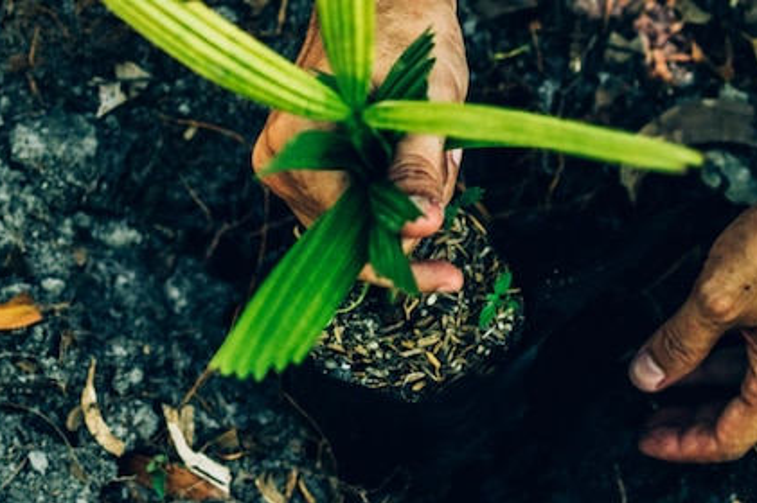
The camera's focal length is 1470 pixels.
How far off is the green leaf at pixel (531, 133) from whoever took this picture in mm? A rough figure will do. Its depth is about 513 millimeters.
